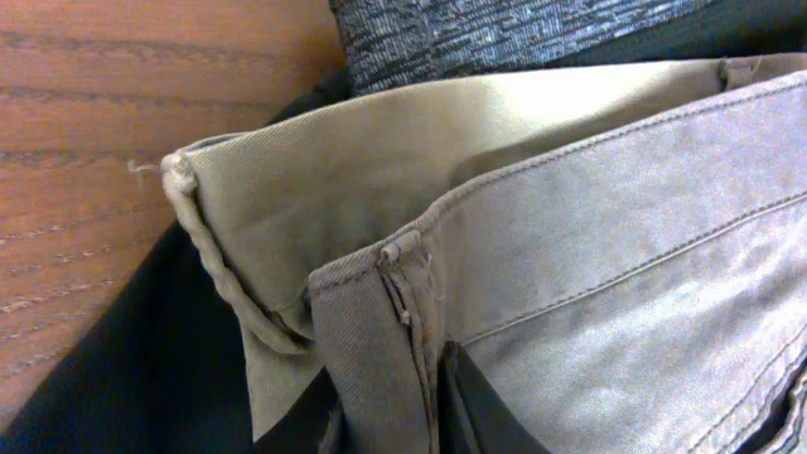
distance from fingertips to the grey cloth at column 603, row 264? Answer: ~7.2 centimeters
